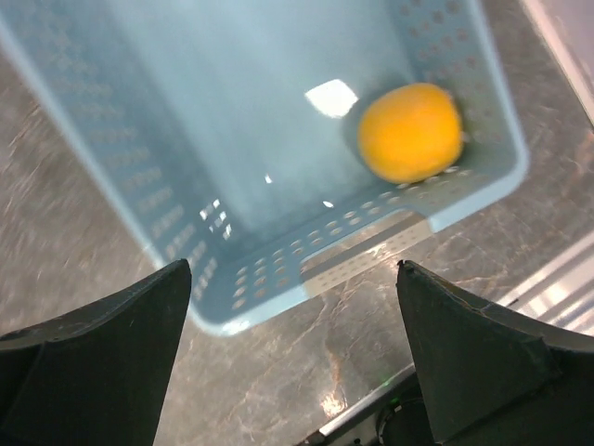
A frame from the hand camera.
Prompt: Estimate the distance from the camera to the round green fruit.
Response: not in frame

Prompt: Check whether the camera can see an orange-yellow fruit. Write 1 for yes and 0 for no.
Response: 1

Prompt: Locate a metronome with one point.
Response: not in frame

Prompt: Locate a light-blue basket with one point.
Response: [187, 139]

